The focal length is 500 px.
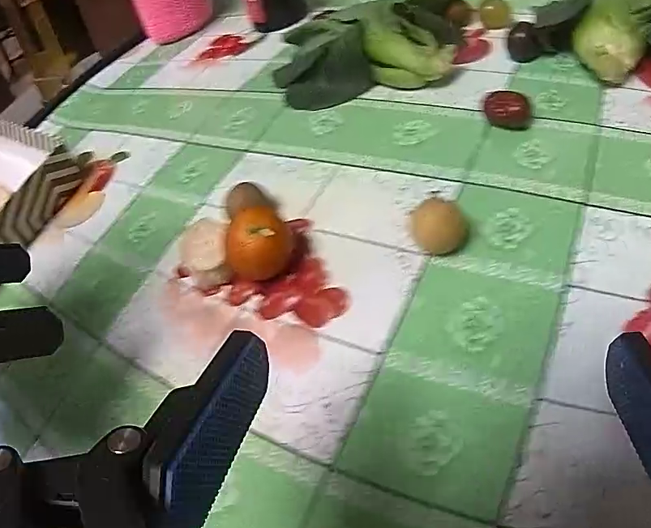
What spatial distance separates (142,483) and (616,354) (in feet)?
0.333

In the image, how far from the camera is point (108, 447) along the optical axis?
0.264 ft

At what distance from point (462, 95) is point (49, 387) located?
0.924ft

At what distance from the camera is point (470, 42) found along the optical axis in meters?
0.317

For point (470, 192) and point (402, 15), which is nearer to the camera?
point (470, 192)

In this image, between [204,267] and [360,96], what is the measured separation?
15.3 centimetres

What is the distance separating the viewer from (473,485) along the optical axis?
0.143 meters

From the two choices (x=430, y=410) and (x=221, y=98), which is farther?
(x=221, y=98)

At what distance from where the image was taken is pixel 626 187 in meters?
0.196

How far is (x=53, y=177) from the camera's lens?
310mm

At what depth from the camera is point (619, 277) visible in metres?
0.170

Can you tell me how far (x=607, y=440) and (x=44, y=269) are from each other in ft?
1.020

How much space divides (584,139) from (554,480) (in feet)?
0.563

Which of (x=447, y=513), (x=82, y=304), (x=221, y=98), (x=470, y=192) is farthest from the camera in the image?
(x=221, y=98)

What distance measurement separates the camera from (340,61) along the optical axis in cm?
29.3

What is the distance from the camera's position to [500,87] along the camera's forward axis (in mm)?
271

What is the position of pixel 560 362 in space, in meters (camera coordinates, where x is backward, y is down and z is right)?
(-0.158, 0.037, 0.080)

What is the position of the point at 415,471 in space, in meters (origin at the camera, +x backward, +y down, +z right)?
(-0.152, 0.069, 0.026)

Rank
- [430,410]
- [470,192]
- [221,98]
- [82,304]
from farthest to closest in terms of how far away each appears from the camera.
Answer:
[221,98] > [82,304] > [470,192] > [430,410]

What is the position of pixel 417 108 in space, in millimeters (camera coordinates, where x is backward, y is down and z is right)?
(-276, -91, 52)

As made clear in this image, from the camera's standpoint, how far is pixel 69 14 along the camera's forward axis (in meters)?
1.780

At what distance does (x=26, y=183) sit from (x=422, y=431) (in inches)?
11.38

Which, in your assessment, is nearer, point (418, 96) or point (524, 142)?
point (524, 142)
